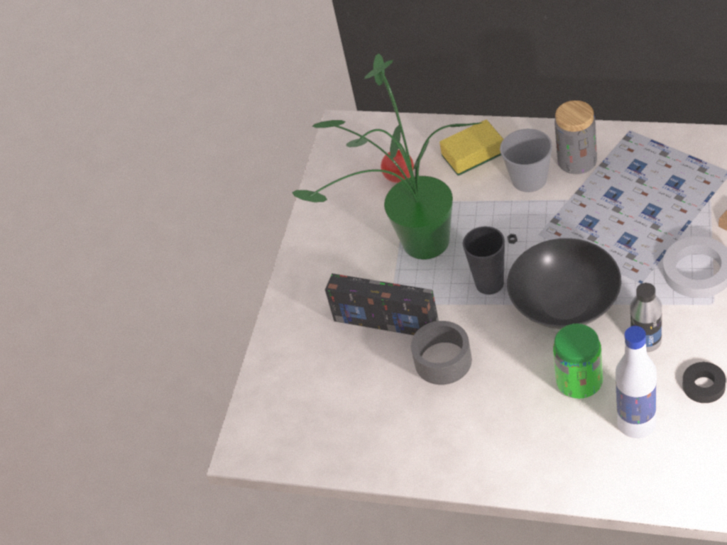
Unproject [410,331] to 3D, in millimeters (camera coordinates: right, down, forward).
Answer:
(80, 100, 2352)

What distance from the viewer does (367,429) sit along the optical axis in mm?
2254

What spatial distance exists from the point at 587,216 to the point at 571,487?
21.52 inches

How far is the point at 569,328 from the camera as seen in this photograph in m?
2.18

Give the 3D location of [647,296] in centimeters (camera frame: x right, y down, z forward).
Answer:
(44.1, 3.8, 216.7)

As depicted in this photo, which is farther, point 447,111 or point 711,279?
point 447,111

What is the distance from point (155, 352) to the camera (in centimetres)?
356.7

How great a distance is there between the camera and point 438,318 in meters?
2.36

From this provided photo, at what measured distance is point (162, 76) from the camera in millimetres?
4241

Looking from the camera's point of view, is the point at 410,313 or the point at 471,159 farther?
the point at 471,159

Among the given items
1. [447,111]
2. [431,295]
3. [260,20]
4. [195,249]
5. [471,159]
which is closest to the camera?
[431,295]

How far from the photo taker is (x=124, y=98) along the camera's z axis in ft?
13.80

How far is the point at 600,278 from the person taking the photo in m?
2.35

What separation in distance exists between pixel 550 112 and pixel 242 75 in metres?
1.52

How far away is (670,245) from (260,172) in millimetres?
1742

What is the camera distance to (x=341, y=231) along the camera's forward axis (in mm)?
2534

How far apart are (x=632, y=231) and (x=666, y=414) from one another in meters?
0.38
